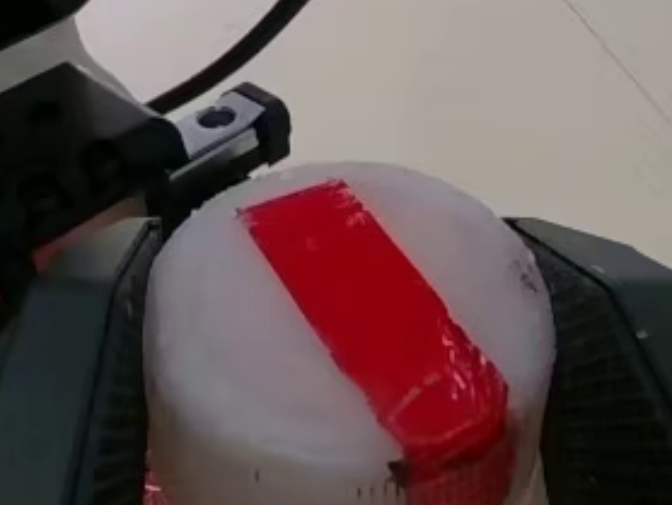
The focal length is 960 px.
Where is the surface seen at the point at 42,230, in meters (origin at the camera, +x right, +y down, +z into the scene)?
(-0.042, -0.003, 0.133)

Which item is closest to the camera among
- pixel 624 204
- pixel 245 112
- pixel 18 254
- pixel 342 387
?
pixel 342 387

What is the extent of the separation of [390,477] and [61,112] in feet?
0.308

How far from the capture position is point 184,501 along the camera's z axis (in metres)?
0.086

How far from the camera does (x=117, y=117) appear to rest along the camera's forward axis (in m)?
0.147

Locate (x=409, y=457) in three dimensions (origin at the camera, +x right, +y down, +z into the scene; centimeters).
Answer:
(0.5, 1.6, 7.6)

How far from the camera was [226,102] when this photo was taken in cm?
16.6

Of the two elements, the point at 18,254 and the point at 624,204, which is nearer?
the point at 18,254

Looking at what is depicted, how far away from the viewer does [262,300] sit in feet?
0.279

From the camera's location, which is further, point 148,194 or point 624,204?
point 624,204

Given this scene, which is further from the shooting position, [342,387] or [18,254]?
[18,254]

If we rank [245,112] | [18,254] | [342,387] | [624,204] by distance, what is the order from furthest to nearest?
[624,204], [245,112], [18,254], [342,387]

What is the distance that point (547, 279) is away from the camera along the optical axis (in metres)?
0.090

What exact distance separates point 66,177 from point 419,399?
78 mm

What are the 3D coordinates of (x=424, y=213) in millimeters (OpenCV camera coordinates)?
(8, -4, 93)

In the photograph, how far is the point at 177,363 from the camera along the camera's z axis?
0.084m

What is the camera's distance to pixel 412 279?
0.087m

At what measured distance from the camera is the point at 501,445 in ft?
0.264

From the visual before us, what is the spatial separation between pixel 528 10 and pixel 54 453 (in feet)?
1.595

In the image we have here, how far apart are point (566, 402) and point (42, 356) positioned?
44 millimetres

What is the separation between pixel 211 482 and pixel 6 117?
0.284ft

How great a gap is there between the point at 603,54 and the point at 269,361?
44.0 centimetres

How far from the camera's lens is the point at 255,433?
0.078 metres
